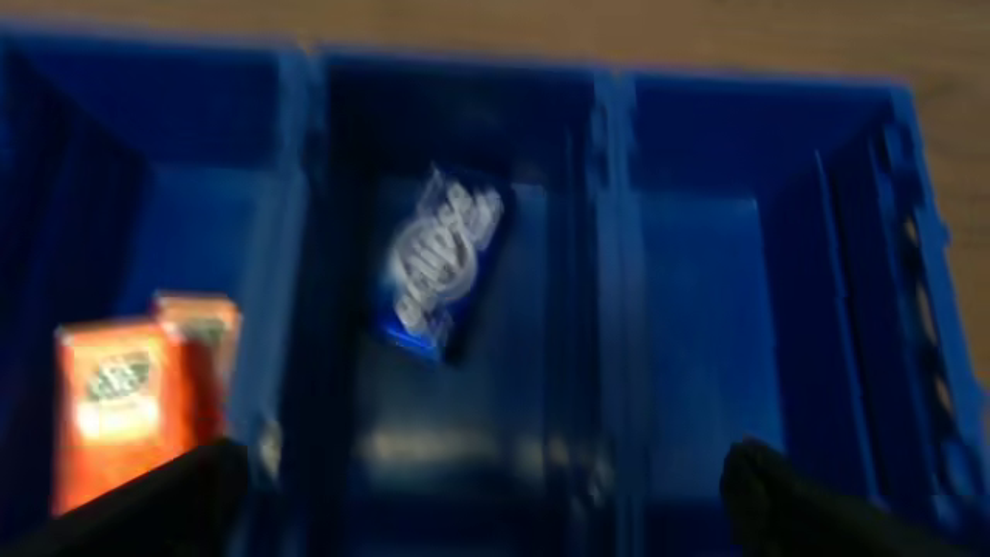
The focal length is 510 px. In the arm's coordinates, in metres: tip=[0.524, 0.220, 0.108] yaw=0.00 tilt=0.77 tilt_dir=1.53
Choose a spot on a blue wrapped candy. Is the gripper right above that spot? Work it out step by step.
Blue wrapped candy: at (441, 263)
Where the gripper would land: (481, 432)
Gap right in the image ≈ -0.018 m
Gap up in the image ≈ 0.064 m
Image right, in the arm's axes = (cos(yaw), sin(yaw)) = (cos(0.00), sin(0.00)) = (1.000, 0.000)
Image up, in the arm's axes = (-sin(yaw), cos(yaw)) = (0.000, 1.000)
Move = gap right * image right + gap up * image up = -0.018 * (1.000, 0.000) + 0.064 * (0.000, 1.000) = (-0.018, 0.064) m
Goal = tip + move = (0.524, 0.220) + (-0.018, 0.064) = (0.506, 0.284) m
Length of the move = sqrt((-0.018)^2 + 0.064^2) = 0.066 m
Lined up (within 0.02 m)? 0.066 >= 0.02, so no
